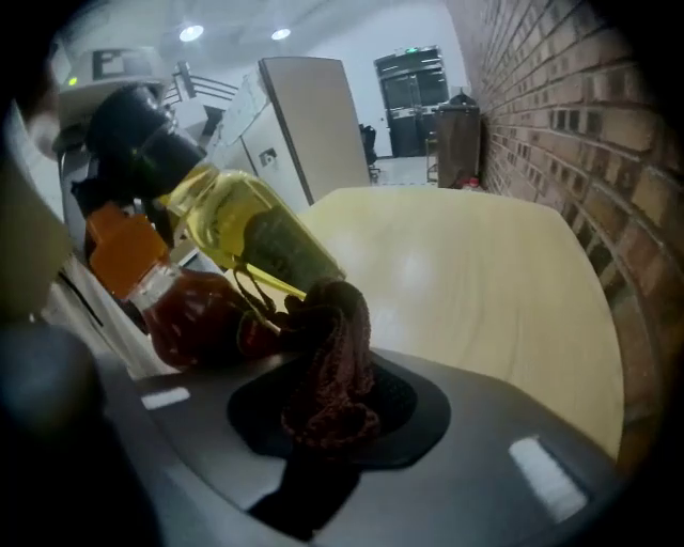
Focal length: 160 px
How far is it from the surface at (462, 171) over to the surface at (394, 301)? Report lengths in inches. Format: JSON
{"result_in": 70.4}

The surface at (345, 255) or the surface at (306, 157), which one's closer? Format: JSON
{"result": "surface at (345, 255)"}

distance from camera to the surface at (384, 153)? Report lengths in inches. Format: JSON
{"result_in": 160.3}

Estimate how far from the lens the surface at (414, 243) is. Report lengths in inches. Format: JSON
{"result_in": 8.7}

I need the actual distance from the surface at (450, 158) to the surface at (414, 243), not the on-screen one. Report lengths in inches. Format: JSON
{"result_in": 64.9}

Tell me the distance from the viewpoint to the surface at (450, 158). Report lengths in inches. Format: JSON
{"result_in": 46.5}

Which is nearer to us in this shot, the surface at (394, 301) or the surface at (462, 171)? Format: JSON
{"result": "surface at (394, 301)"}

